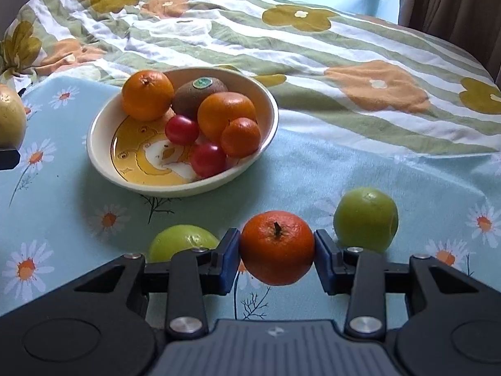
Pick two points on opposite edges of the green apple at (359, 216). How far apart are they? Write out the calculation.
Real size: about 5.0 cm
Edges: (334, 213), (398, 223)
Size in pixels = sqrt((398 - 334)^2 + (223 - 213)^2) = 65 px
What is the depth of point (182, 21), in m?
1.023
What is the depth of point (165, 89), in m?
0.314
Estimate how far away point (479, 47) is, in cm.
108.7
